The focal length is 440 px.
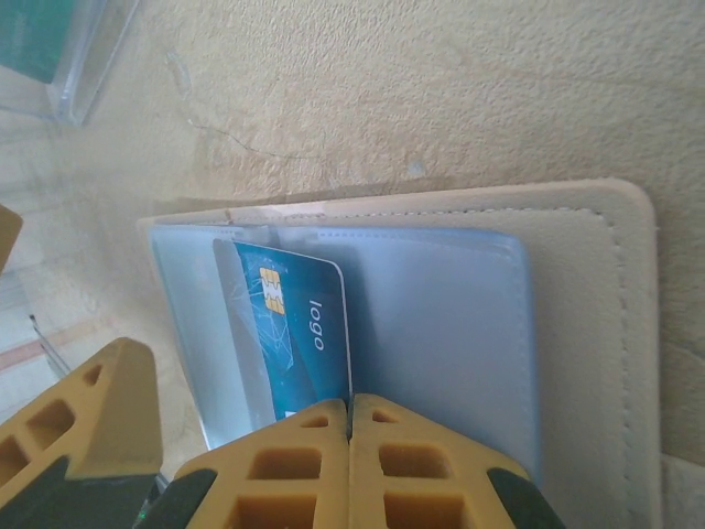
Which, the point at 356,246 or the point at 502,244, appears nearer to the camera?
the point at 502,244

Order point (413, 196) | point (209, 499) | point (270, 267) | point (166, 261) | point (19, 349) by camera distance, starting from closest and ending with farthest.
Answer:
point (209, 499), point (413, 196), point (270, 267), point (166, 261), point (19, 349)

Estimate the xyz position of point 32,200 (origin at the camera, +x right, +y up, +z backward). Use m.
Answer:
(-0.241, 0.047, -0.327)

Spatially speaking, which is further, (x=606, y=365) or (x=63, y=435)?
(x=63, y=435)

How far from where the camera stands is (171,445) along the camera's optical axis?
0.276m

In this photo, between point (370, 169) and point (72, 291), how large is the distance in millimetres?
341

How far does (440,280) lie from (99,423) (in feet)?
0.323

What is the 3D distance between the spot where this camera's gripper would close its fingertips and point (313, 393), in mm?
15

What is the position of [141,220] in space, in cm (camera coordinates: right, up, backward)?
(-8.6, 1.7, -17.8)

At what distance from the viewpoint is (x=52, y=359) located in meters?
0.607

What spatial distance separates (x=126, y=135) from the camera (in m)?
0.162

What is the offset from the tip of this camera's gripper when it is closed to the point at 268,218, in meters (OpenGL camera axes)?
(-0.022, 0.045, -0.018)

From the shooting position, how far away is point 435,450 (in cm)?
7.1

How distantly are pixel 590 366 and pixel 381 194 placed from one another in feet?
0.151

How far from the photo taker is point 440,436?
2.88 inches

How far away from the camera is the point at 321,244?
95 millimetres

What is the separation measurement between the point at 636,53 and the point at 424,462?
6.6 centimetres

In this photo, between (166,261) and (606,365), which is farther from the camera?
(166,261)

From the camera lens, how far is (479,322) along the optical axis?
0.072 metres

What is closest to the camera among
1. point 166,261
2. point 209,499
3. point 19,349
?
point 209,499

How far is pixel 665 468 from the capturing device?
0.207ft

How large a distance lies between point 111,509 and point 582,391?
12.7 centimetres

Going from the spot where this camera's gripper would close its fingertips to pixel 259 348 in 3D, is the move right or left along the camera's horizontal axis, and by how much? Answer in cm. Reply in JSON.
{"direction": "left", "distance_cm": 2.6}

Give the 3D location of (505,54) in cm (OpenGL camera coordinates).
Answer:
(2.2, 2.9, -6.0)

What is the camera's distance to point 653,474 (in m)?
0.065

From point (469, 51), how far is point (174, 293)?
132 mm

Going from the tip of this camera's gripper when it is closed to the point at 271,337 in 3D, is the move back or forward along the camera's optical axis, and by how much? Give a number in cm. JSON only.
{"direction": "forward", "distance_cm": 2.0}
